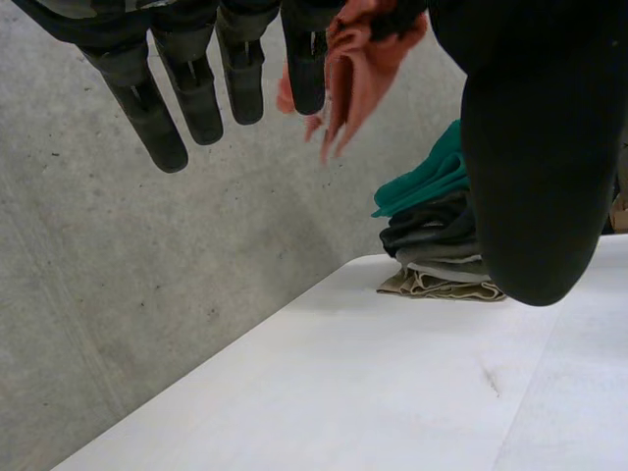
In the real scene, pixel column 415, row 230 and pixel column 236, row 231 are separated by 37 cm, point to point.
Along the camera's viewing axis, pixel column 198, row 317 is 73 cm out.
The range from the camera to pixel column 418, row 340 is 54 cm.
